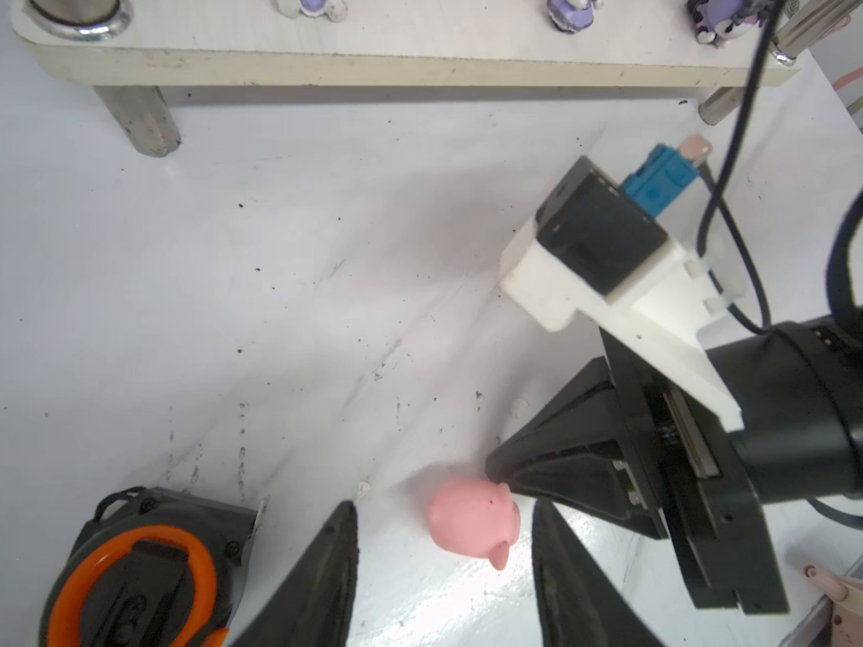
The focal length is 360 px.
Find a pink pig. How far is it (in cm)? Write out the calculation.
Position in the image: (475, 513)
Edges: (433, 500), (519, 533)
Apparent size = √((519 - 433)² + (533 - 500)²) = 92 px
True size ≈ 4.2 cm
Depth = focal length × true size / apparent size = 360 × 4.2 / 92 = 16.4 cm
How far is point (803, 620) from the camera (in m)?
0.229
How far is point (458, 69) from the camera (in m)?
0.192
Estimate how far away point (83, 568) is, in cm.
11.6
